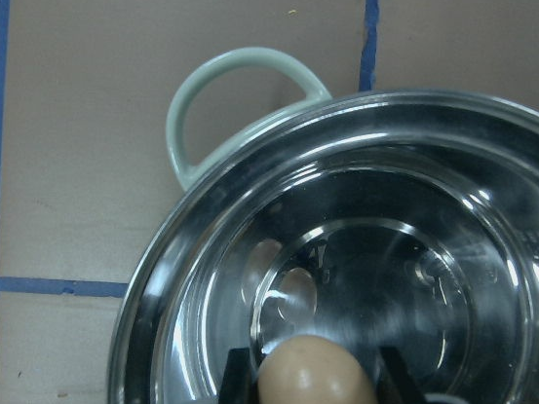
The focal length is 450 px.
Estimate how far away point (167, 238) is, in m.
0.170
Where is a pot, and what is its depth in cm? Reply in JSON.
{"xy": [412, 220], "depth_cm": 24.3}
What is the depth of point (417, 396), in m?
0.122
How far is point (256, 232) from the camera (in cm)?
22.2
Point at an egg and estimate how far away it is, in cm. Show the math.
Position in the image: (317, 398)
Opposite edges: (257, 390), (374, 390)
Span in the image = 374 - 257 = 117 px
Real span ≈ 3.9 cm
Depth = focal length × real span / span in the image = 450 × 3.9 / 117 = 15.0 cm
